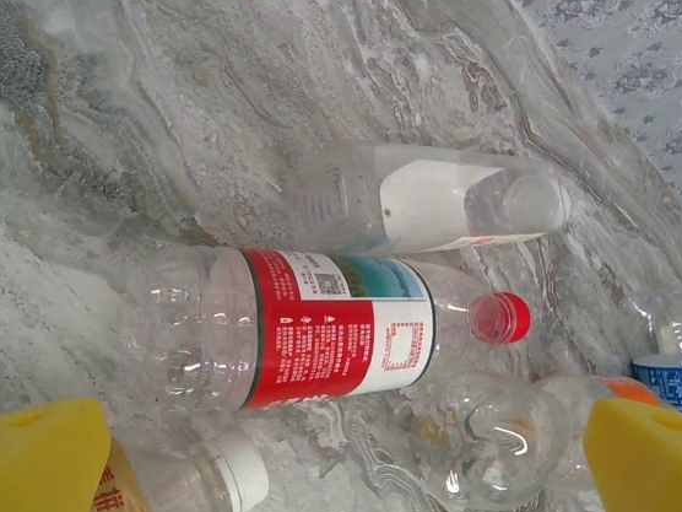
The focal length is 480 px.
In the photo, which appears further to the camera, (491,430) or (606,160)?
(606,160)

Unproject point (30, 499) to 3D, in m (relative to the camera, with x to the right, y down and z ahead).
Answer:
(-0.048, 0.037, 0.073)

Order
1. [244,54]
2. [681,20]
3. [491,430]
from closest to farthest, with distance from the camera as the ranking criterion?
[491,430], [244,54], [681,20]

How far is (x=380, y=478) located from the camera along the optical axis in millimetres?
267

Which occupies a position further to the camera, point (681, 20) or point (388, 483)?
point (681, 20)

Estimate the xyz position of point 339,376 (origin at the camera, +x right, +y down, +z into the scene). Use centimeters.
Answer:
(-0.1, 5.0, 20.1)

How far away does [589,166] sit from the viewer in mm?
475

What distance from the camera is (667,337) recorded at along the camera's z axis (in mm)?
413

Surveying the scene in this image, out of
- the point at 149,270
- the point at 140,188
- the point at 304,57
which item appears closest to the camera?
the point at 149,270

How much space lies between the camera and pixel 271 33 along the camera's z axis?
279 mm

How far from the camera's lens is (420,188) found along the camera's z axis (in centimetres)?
27.7

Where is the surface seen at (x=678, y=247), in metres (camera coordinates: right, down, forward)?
(0.401, -0.010, 0.567)

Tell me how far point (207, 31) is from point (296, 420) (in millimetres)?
210

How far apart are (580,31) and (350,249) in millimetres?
414

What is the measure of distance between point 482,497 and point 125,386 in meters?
0.18

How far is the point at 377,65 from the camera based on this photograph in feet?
1.07

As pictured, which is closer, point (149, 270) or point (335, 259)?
point (149, 270)

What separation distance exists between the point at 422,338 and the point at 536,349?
18.8cm

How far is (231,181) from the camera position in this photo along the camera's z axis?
24.7cm

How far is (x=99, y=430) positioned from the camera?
93mm

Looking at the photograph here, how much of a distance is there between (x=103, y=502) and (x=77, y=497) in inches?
2.66

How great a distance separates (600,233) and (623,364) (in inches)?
4.82

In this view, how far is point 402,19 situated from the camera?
0.35 metres
